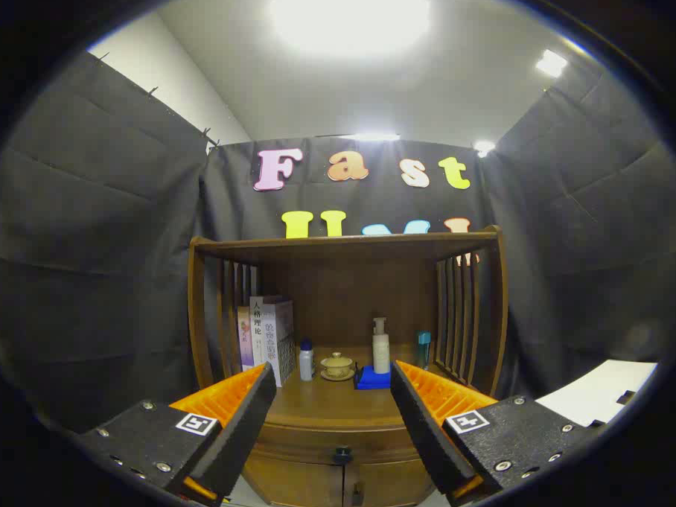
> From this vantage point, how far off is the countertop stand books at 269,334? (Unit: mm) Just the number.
524
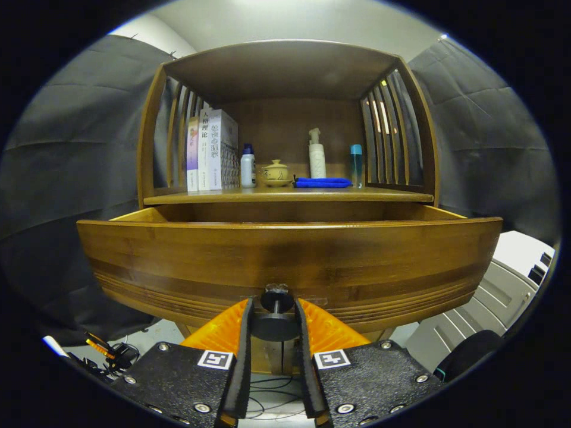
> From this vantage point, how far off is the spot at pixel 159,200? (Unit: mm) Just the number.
300
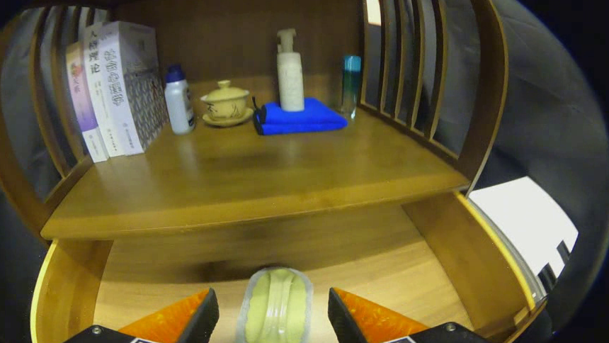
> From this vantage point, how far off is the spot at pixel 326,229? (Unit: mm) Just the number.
326
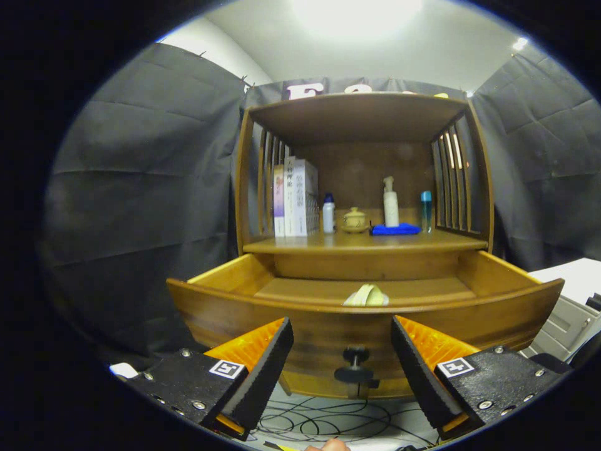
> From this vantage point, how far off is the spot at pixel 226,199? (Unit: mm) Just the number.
1060
